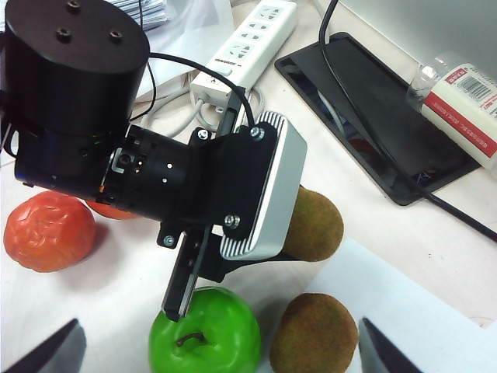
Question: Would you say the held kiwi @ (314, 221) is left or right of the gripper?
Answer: Right!

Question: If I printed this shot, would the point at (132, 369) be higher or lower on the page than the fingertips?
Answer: The point at (132, 369) is lower in the shot.

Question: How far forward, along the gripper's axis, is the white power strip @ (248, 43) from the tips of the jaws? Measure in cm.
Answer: About 41.8 cm, forward only.

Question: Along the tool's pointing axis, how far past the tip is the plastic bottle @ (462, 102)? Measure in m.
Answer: 0.261 m from the fingertips.

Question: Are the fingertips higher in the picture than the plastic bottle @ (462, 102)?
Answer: No.

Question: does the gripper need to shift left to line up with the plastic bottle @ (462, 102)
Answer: no

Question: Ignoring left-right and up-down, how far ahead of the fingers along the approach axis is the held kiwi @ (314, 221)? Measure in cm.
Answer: 13.4 cm from the fingertips.

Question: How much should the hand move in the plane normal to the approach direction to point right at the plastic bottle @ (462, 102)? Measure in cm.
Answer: It's 19.7 cm to the right and 2.4 cm down in the gripper's frame.

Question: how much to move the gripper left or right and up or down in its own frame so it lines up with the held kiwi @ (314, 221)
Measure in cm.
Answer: The sideways and vertical offset from the gripper's axis to the held kiwi @ (314, 221) is 4.9 cm to the right and 6.7 cm down.

